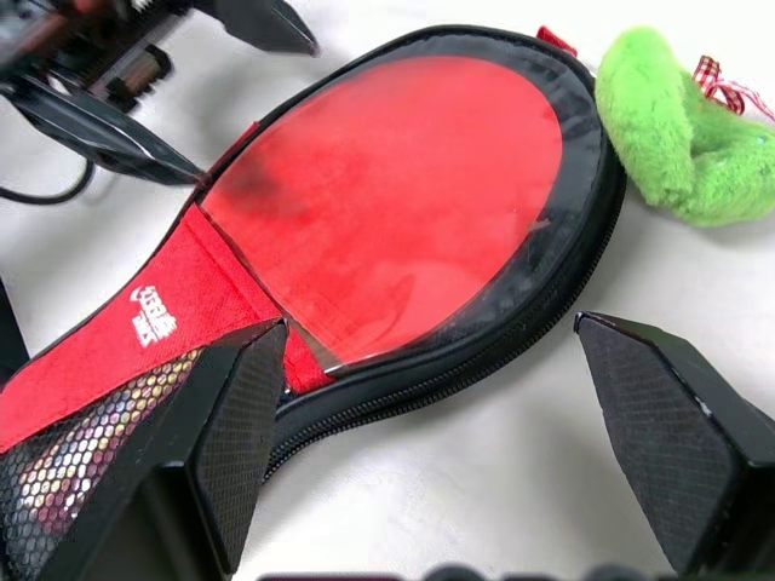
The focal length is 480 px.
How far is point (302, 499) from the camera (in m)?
0.151
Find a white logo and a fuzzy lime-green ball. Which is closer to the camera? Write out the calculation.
White logo: at (154, 323), depth ~ 18.2 cm
Fuzzy lime-green ball: at (698, 160), depth ~ 13.9 cm
Depths: 13.9 < 18.2
Closer: fuzzy lime-green ball
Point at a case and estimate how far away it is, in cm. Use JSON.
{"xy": [407, 223], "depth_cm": 16.5}
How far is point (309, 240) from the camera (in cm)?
17.8
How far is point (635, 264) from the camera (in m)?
0.149
